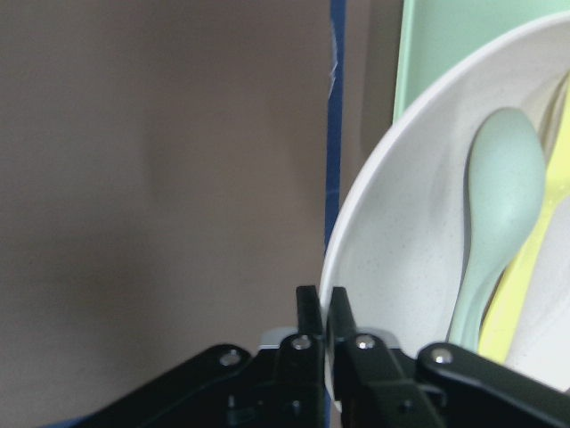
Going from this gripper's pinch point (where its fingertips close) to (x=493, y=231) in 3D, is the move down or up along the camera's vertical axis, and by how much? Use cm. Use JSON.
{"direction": "up", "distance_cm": 3.1}

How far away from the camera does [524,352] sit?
216mm

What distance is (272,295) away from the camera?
266 mm

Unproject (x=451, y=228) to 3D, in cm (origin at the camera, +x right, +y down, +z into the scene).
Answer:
(6.6, 0.7, 17.4)

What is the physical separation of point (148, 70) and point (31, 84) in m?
0.052

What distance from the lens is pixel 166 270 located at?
0.236 m

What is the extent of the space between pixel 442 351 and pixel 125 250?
6.89 inches

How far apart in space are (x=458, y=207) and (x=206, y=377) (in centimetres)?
12.1

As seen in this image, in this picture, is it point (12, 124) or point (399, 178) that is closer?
point (399, 178)

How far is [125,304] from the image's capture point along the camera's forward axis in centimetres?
23.2

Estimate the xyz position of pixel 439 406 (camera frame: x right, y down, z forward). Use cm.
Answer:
(3.5, 4.6, 10.0)

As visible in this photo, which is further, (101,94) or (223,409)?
(101,94)

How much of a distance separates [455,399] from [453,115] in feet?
0.323

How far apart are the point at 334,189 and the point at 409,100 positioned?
0.075 m

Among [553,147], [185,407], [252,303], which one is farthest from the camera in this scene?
[252,303]

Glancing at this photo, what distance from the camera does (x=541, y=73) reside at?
0.160 m

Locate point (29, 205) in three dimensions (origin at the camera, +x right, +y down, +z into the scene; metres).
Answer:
(-0.128, -0.003, 0.202)

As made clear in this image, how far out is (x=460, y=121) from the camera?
0.156 m

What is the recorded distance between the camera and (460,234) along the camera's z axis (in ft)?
0.574

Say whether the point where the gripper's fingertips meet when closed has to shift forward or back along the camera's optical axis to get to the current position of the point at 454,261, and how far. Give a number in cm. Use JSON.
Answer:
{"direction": "forward", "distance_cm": 2.0}

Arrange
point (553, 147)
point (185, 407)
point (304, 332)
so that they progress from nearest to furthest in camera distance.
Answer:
point (185, 407) → point (304, 332) → point (553, 147)

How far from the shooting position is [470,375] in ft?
0.319

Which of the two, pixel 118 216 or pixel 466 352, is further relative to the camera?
pixel 118 216

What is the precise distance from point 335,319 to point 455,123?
85 millimetres

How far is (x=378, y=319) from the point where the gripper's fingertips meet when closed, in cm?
2.9

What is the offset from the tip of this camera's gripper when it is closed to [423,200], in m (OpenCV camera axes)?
(0.040, -0.043, 0.005)

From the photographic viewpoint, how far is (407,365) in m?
0.106
